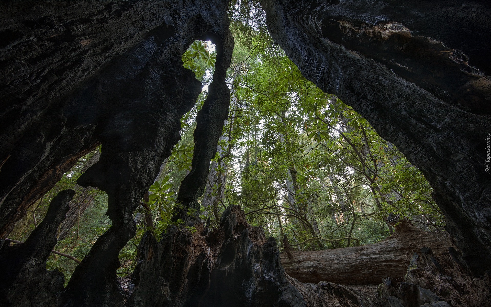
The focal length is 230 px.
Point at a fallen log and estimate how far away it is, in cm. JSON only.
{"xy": [364, 259], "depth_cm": 421.1}
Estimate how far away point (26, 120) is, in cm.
201.0
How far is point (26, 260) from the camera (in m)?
1.943
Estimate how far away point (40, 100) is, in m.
2.112
